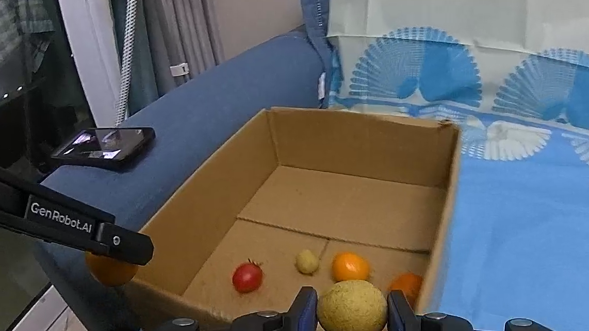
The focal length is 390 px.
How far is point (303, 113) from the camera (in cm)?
53.8
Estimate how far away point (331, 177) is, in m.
0.575
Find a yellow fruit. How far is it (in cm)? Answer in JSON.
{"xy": [352, 312], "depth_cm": 13.0}
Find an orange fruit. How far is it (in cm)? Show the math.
Location: (346, 267)
Edge pixels: (332, 267), (369, 265)
Size in pixels = sqrt((369 - 332)^2 + (267 - 265)^2) = 37 px
True size ≈ 4.0 cm
Depth = focal length * true size / size in pixels = 390 * 4.0 / 37 = 42.2 cm
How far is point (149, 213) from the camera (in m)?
0.407
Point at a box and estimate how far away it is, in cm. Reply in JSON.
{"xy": [323, 181], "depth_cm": 56.7}
